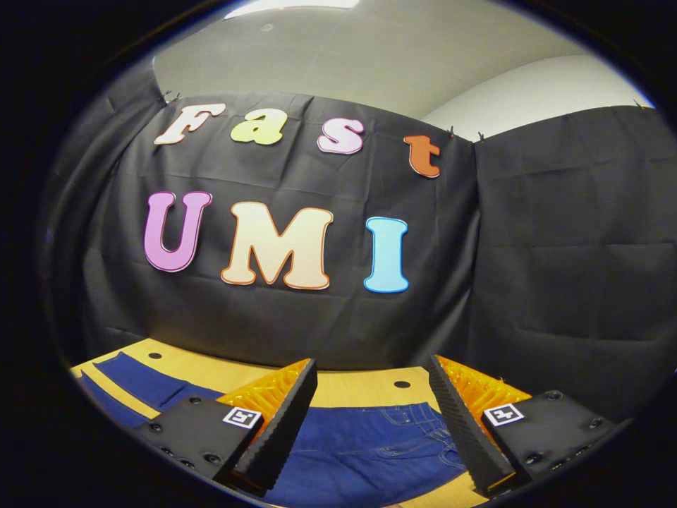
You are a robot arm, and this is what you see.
What's the depth to the black cloth wall at pixel column 558, row 247? A rough figure will do. Spell it out.
Five hundred eighty-six millimetres.

What's the depth to the surface at column 235, row 242? A rough figure will do. Spell it out.
Six hundred ninety millimetres.

What's the depth to the surface at column 272, row 248? A rough figure will do. Spell it out.
Seven hundred eighteen millimetres.

What's the depth to the surface at column 445, row 123? A rough figure will do. Spell it out.
One thousand seven hundred eighty-three millimetres.

What's the depth to the surface at column 227, row 272? A rough figure will do. Spell it out.
Six hundred sixty-eight millimetres.

What's the depth to the surface at column 506, row 322? A rough figure will do. Spell it out.
Seven hundred forty-four millimetres.

